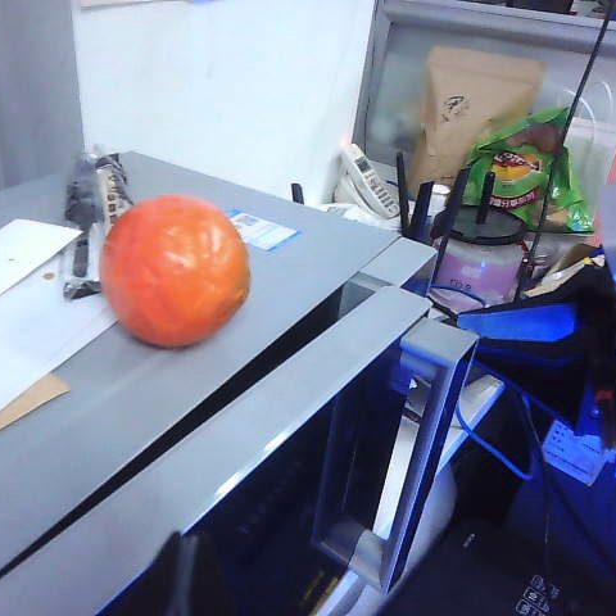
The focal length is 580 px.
If you cut the photo vertically between the sticker at (x=578, y=456) and the orange at (x=173, y=256), would the orange at (x=173, y=256) be on the left-hand piece?
yes
If x-coordinates increased from the right edge toward the left edge, would the orange at (x=173, y=256) have a lower x-coordinate than the sticker at (x=578, y=456)?
no
If this were one lens of a stereo pair, which would show the smaller disparity between left and right images: the sticker at (x=578, y=456) or the orange at (x=173, y=256)?
the sticker
If a level laser beam moves downward across the image from its top, which of the sticker at (x=578, y=456) or the orange at (x=173, y=256) does it cross first?
the orange
